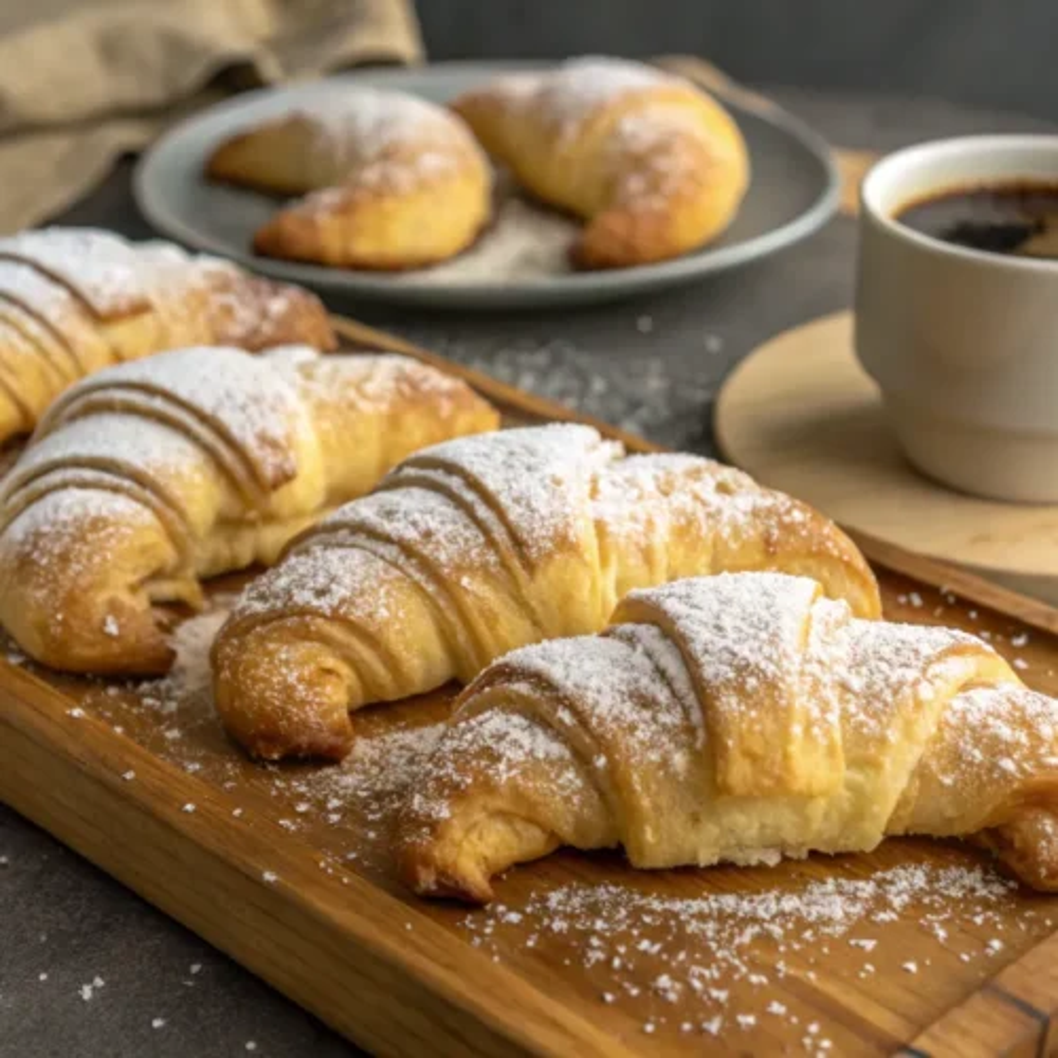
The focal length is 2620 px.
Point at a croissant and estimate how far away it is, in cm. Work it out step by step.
Pixel: (487, 572)
Edge pixels: (214, 654), (786, 496)
Apparent size = sqrt((786 - 214)**2 + (654 - 496)**2) = 593 px
Actual size ~ 12.0 cm
Depth = focal length * actual size / apparent size = 2620 * 12.0 / 593 = 53.0 cm
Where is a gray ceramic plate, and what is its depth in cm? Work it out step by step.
Pixel: (238, 216)
Edge pixels: (136, 185), (828, 210)
Apparent size = sqrt((828 - 136)**2 + (210 - 185)**2) = 692 px
Actual size ~ 21.1 cm
Depth = focal length * actual size / apparent size = 2620 * 21.1 / 692 = 79.9 cm
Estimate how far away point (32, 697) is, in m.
0.526
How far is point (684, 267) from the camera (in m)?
0.727
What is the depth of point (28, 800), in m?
0.524
